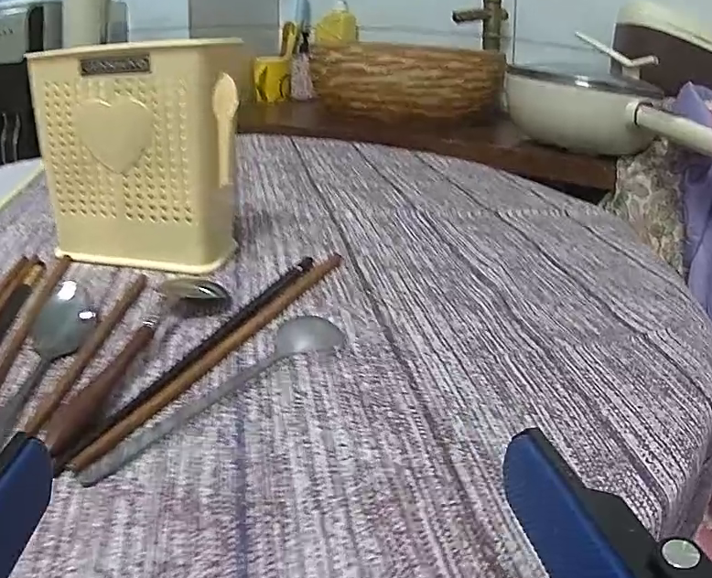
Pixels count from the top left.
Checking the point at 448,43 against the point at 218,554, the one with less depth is the point at 218,554.
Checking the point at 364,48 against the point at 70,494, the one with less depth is the point at 70,494.
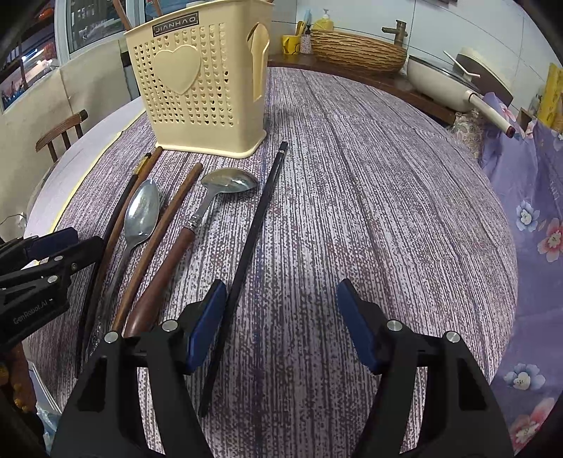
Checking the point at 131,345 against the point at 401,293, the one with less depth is the point at 131,345.
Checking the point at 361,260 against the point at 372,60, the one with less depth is the point at 361,260.
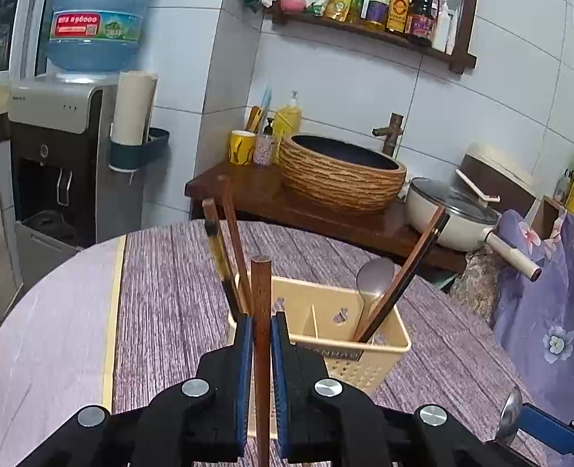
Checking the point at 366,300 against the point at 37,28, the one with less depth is the point at 366,300.
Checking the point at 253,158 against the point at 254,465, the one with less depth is the point at 254,465.
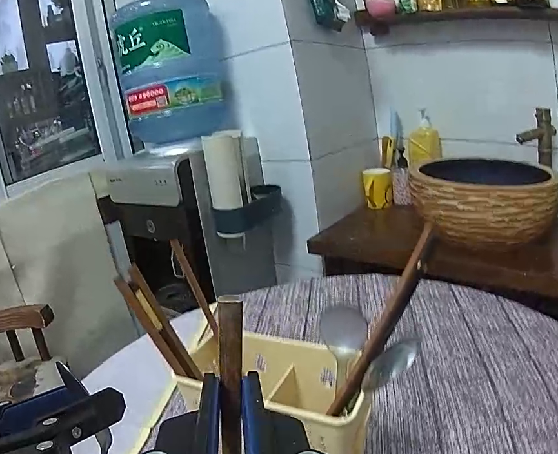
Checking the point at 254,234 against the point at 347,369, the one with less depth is the point at 347,369.
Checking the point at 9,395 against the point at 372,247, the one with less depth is the point at 9,395.
